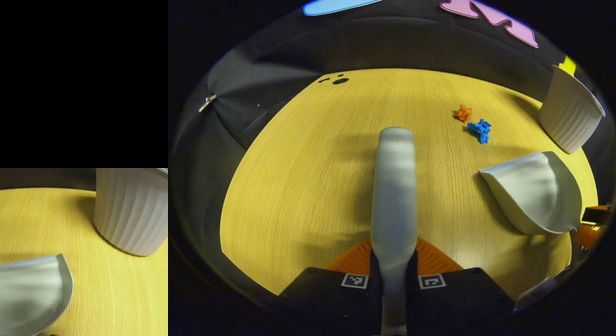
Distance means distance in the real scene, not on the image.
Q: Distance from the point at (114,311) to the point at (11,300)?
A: 7.2 in
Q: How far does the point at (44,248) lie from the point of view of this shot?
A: 11.8 in
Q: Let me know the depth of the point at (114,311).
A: 9.4 in
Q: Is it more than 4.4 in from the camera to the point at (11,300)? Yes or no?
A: yes
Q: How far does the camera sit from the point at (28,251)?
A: 11.2 in
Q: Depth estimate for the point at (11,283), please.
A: 8.5 in
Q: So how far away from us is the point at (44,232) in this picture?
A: 13.2 in
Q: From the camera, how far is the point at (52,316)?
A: 7.7 in
